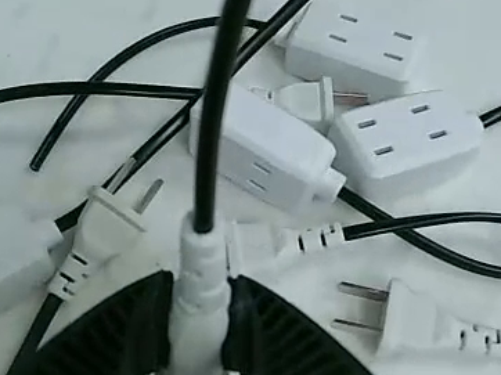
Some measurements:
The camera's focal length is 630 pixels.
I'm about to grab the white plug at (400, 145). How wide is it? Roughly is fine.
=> 3 cm
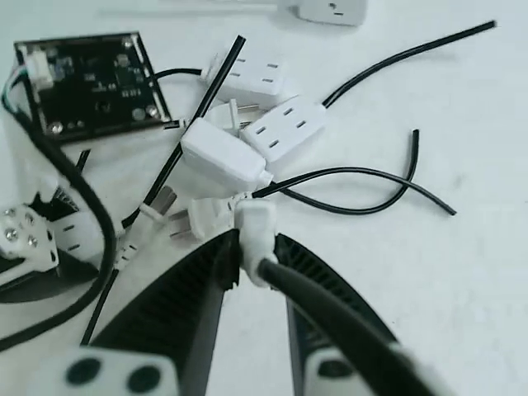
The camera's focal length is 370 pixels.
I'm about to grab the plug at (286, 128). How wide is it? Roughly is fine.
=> 3 cm
